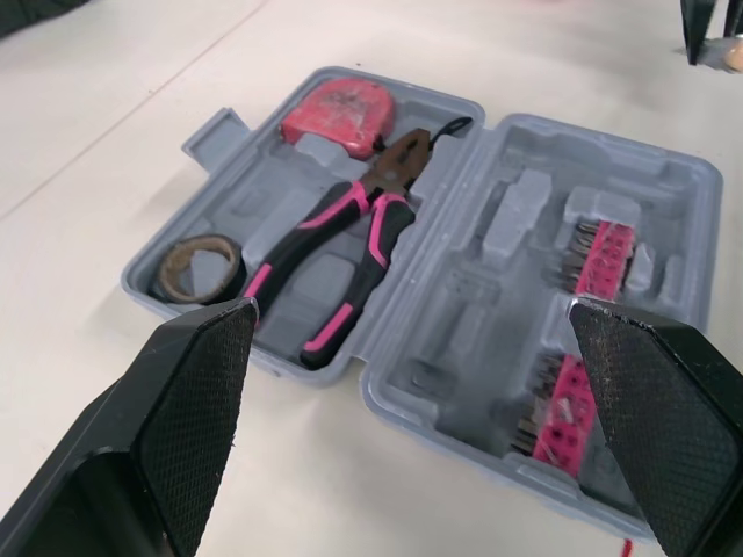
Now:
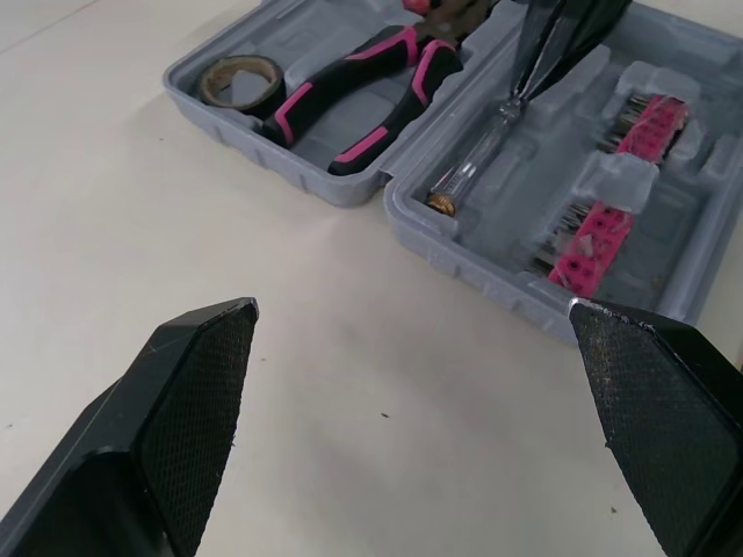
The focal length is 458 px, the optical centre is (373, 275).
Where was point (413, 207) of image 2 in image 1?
[390, 396]
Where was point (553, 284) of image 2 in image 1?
[540, 464]
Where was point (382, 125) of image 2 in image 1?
[346, 301]
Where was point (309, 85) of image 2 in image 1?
[268, 267]
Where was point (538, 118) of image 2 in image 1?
[495, 262]
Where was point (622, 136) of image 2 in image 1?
[579, 271]
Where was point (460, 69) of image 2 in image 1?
[412, 220]
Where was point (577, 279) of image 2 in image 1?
[562, 450]
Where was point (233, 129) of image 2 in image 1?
hidden
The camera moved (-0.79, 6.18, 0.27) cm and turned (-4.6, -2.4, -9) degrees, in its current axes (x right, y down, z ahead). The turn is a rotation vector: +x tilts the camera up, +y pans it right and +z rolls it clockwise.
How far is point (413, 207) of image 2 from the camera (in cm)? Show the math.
In image 1: (390, 396)
Lens distortion: small
Without the rotation = (390, 396) rotated by (4.6, 2.4, 9) degrees = (393, 360)
Shift in y = 360 - 207 = 153 px
Pixels from centre = 360 - 275 = 85 px
Depth = (focal length * move down - pixels from centre * move ahead) / shift = (458 * 6.18 - 85 * 0.27) / 153 = (2830.44 - 22.95) / 153 = 2807.49 / 153 = 18.3 cm
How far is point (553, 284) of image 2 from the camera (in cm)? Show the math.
In image 1: (540, 464)
Lens distortion: small
Without the rotation = (540, 464) rotated by (4.6, 2.4, 9) degrees = (528, 449)
Shift in y = 449 - 284 = 165 px
Pixels from centre = 449 - 275 = 174 px
Depth = (focal length * move down - pixels from centre * move ahead) / shift = (458 * 6.18 - 174 * 0.27) / 165 = (2830.44 - 46.98) / 165 = 2783.46 / 165 = 16.9 cm
